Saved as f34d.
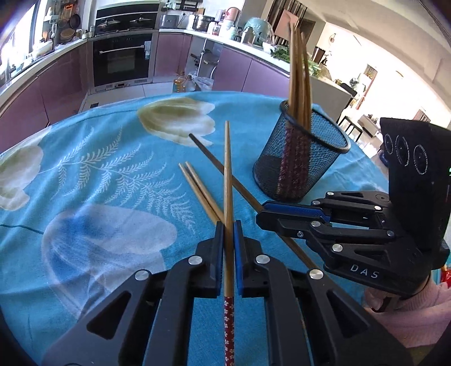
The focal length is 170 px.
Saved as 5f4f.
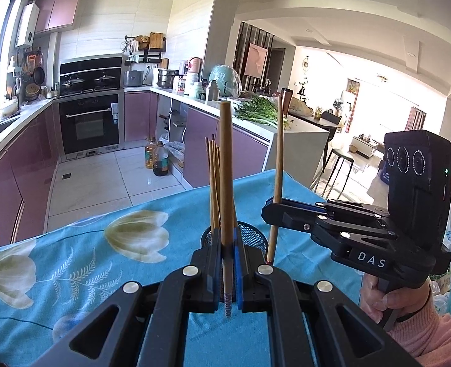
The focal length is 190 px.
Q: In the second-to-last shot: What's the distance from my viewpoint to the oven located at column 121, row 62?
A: 144.0 cm
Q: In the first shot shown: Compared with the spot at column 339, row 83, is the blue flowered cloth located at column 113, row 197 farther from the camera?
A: no
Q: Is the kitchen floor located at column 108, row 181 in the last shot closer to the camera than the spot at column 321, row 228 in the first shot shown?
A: no
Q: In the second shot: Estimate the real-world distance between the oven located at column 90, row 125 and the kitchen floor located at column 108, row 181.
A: 81.1 cm
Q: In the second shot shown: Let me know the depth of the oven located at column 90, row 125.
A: 178.1 cm
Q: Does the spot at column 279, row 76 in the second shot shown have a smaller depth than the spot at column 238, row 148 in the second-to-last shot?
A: no
